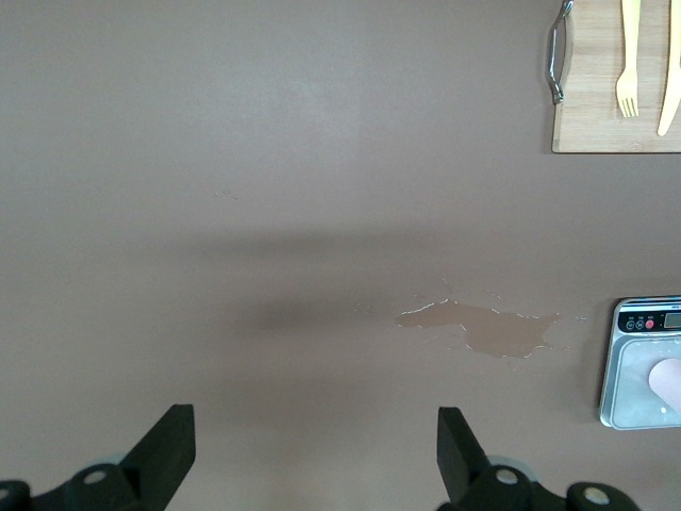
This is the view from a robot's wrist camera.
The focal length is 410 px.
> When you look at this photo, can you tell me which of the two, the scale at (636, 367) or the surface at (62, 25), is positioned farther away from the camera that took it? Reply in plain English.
The scale at (636, 367), by depth.
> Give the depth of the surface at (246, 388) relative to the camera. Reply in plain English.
It's roughly 57.1 centimetres from the lens.
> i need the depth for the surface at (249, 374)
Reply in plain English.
Its depth is about 56.7 centimetres.
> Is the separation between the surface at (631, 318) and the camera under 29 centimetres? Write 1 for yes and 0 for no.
0
